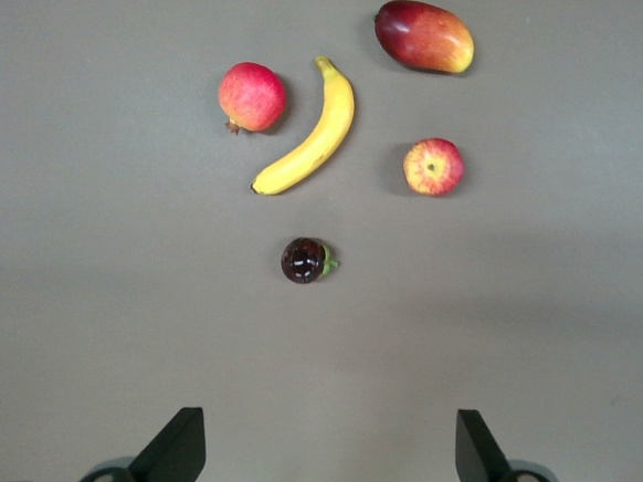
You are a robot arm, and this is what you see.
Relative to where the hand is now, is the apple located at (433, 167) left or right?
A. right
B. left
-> A
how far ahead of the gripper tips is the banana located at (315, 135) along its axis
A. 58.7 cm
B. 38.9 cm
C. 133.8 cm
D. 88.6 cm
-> B
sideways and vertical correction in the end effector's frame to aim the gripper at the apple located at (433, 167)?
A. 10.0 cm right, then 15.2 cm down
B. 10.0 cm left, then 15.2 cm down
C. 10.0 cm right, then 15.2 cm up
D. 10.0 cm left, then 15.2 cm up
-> C
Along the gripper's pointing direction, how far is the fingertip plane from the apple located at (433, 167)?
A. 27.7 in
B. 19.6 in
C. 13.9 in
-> C
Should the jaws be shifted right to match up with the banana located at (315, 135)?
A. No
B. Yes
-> A
